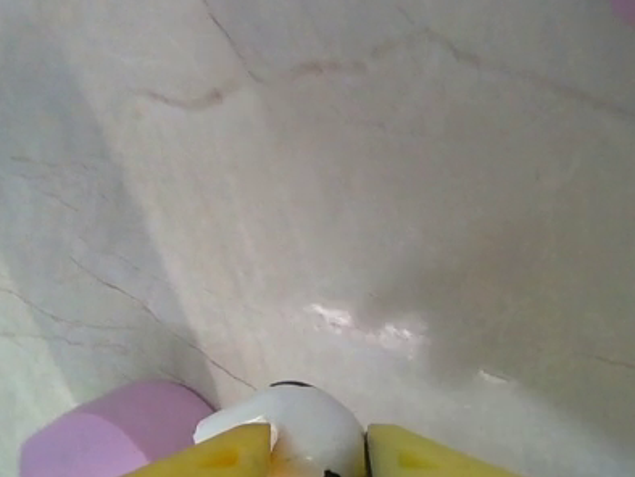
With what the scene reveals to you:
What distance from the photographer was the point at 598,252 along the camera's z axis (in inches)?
3.63

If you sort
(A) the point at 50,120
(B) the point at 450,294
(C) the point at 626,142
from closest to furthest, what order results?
1. (C) the point at 626,142
2. (B) the point at 450,294
3. (A) the point at 50,120

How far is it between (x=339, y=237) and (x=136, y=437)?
0.059m

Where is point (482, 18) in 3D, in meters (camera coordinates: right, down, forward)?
(0.024, -0.032, 0.093)

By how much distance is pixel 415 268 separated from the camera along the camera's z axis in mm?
109

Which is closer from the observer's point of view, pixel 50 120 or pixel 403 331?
pixel 403 331

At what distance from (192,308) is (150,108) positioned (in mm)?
45

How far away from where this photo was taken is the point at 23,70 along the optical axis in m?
0.155

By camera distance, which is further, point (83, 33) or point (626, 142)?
point (83, 33)

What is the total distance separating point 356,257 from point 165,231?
49mm

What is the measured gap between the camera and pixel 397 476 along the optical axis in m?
0.074

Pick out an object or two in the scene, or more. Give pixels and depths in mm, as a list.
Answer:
- pebble-shaped purple case (107, 455): 134 mm
- counter (445, 155): 101 mm

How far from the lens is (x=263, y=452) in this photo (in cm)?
8.1

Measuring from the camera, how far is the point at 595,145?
0.291 feet

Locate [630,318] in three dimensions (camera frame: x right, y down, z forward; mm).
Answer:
(45, 11, 92)

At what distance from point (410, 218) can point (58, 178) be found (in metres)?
0.096

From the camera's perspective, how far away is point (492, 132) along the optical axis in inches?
3.79

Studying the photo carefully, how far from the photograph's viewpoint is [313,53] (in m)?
0.110
